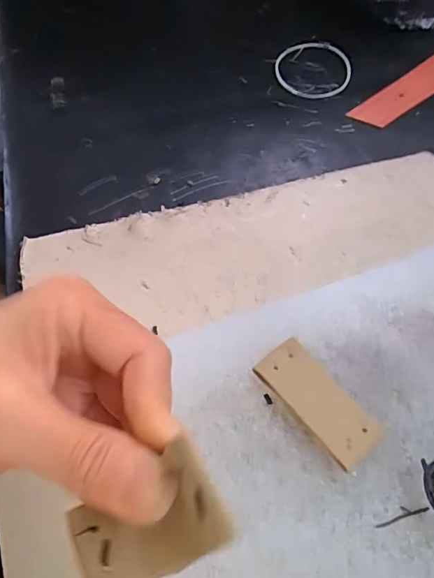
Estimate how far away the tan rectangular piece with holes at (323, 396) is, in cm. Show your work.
Endpoints: (272, 350), (367, 453)
True span: about 6.6 cm
Apparent span = sqrt((367 - 272)^2 + (453 - 350)^2) = 140 px
Focal length: about 440 px
Distance from the camera = focal length * true span / apparent span = 440 * 6.6 / 140 = 20.7 cm
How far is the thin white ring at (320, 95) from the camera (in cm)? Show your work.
Endpoints: (273, 70), (352, 70)
True span: about 7.0 cm
Apparent span = 352 - 273 = 79 px
Distance from the camera = focal length * true span / apparent span = 440 * 7.0 / 79 = 39.0 cm
